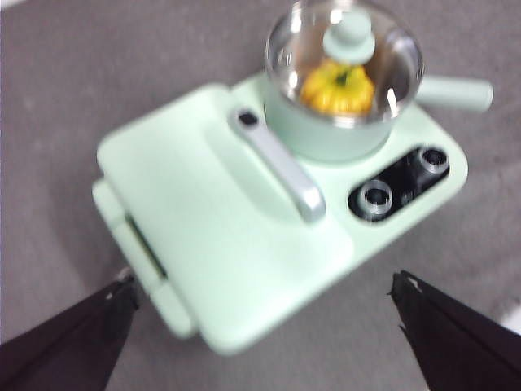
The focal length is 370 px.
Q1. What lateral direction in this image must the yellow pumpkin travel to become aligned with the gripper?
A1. left

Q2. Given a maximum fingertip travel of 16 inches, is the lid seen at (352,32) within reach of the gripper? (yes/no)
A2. yes

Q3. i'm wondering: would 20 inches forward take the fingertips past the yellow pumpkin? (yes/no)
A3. yes

